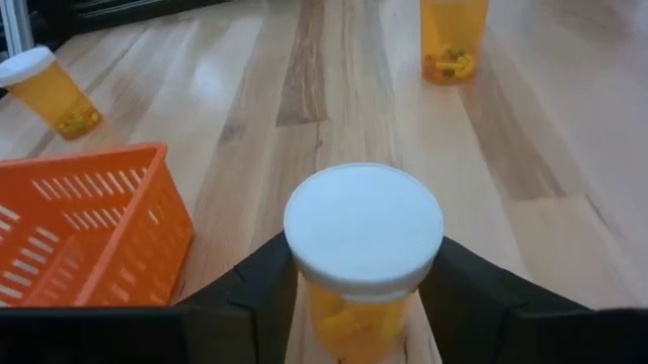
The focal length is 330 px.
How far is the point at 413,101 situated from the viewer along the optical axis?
233 mm

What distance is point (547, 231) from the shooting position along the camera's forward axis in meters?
0.15

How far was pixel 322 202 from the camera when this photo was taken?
101 mm

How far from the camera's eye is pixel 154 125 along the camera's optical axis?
281 millimetres

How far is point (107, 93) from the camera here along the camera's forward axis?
341 millimetres

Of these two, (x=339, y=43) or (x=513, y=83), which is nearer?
(x=513, y=83)

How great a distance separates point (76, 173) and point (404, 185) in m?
0.18

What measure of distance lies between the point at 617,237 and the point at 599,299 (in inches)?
1.30

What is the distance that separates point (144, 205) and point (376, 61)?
0.21m

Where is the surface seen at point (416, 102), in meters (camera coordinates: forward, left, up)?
(0.231, -0.064, 0.057)

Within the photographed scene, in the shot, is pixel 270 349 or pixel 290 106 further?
pixel 290 106

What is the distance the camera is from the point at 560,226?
153 mm

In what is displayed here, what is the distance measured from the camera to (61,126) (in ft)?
0.94

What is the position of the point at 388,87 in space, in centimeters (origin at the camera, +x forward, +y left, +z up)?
(24.9, -4.7, 7.3)

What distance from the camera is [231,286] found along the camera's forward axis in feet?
0.21

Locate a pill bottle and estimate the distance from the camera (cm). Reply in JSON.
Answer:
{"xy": [363, 257], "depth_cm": 8.6}

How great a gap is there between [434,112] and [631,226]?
119 mm

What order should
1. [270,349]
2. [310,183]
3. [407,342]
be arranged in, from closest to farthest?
[270,349], [310,183], [407,342]
